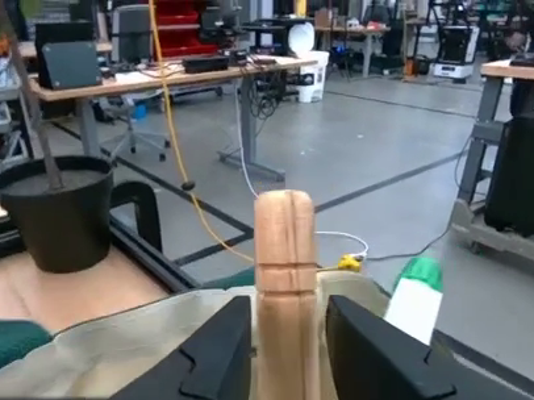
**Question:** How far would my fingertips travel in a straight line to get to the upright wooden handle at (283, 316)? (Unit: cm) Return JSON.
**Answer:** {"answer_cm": 0.2}

